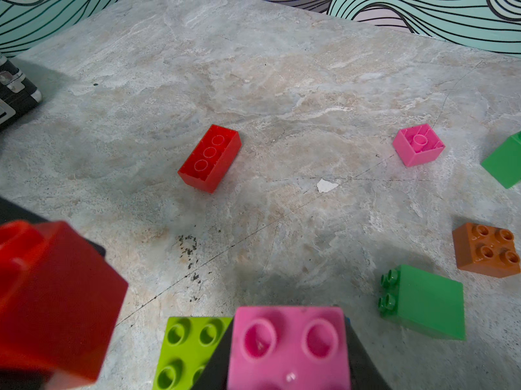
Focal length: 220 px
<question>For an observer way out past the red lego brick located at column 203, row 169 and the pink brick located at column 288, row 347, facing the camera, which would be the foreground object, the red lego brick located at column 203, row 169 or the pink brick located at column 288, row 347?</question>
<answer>the red lego brick</answer>
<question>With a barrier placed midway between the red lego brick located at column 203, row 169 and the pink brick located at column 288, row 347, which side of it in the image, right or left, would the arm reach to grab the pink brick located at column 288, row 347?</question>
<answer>right</answer>
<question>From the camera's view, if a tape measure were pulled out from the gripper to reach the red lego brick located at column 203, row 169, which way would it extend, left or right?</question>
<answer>left</answer>
